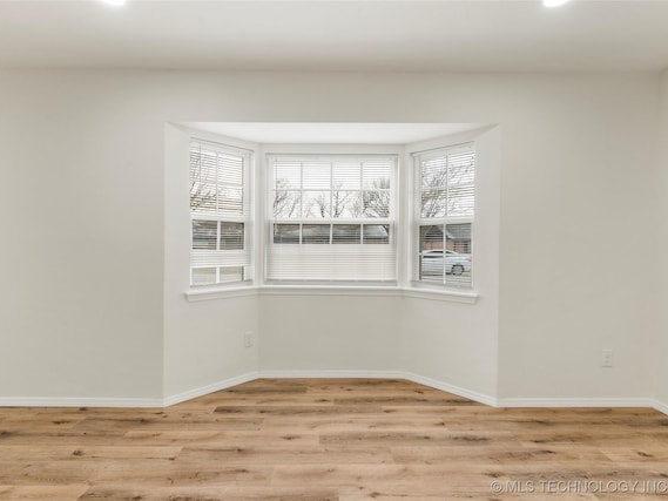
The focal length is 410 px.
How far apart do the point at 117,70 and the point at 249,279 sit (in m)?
2.00

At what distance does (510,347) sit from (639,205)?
1.47 metres

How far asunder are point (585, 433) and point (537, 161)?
6.40 feet

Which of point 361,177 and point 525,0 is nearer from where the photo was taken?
point 525,0

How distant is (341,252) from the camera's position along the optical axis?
391cm

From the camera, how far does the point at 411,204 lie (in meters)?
3.85

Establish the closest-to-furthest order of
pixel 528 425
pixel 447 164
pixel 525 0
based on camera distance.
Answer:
pixel 525 0, pixel 528 425, pixel 447 164

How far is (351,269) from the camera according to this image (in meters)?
3.92

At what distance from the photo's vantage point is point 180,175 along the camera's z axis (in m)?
3.24

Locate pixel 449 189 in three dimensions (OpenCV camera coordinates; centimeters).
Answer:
(101, -53, 359)

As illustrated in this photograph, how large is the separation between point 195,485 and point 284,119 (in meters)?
2.52

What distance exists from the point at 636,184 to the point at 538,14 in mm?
1619

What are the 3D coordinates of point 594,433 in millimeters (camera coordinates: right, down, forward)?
(1735, 1220, 2745)

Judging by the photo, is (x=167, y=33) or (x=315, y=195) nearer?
(x=167, y=33)

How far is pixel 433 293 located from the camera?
3.57 meters

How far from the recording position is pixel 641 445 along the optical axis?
102 inches

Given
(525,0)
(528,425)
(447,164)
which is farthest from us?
(447,164)

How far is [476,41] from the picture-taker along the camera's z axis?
8.87ft

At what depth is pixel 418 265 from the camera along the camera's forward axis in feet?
12.6

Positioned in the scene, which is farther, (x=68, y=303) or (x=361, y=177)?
(x=361, y=177)

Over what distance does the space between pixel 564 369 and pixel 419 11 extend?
2.77 metres

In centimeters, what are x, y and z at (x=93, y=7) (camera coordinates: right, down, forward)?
(-140, -141, 236)

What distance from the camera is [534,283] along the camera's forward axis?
3167 millimetres
